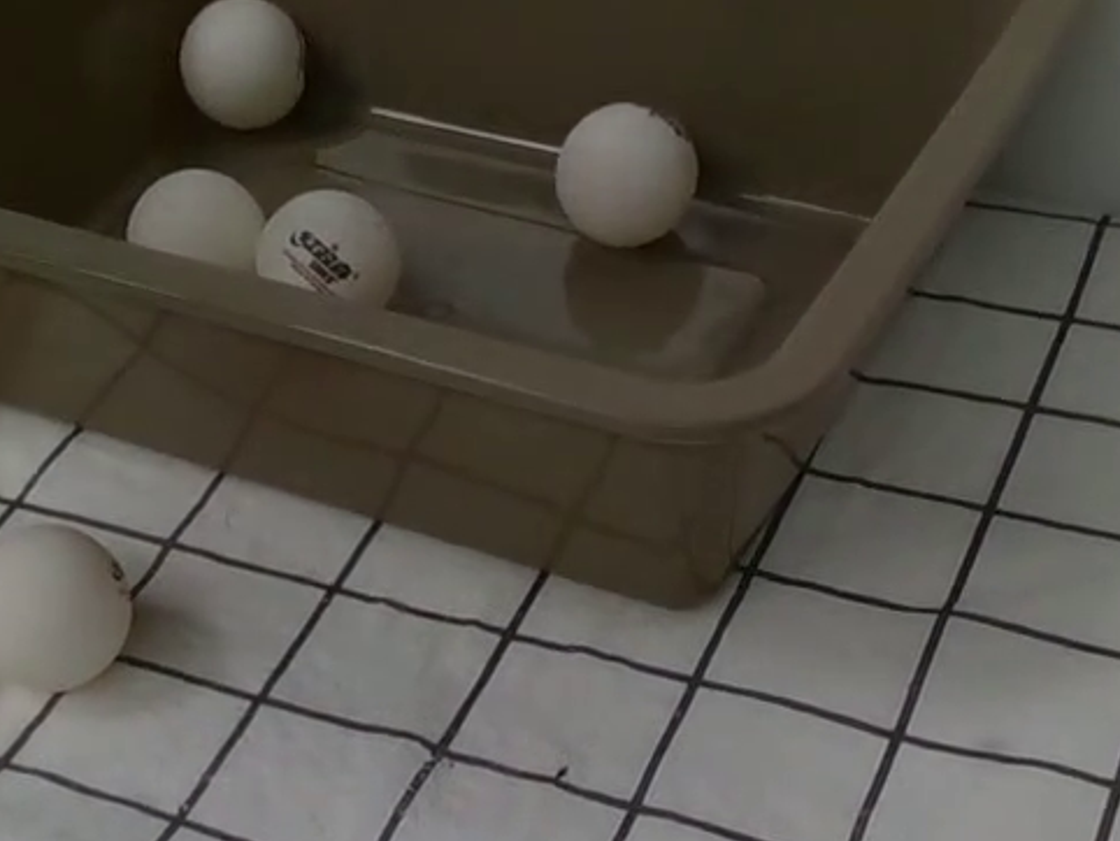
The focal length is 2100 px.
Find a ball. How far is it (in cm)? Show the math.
Location: (621, 166)
Edge pixels: (594, 240), (657, 113)
Size in the image = √((657 - 594)² + (240 - 113)²) = 142 px
Actual size ≈ 3.9 cm
Depth = focal length × actual size / size in the image = 2100 × 3.9 / 142 = 57.7 cm
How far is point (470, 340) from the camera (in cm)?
46.2
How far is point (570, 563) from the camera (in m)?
0.524
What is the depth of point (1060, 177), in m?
0.611
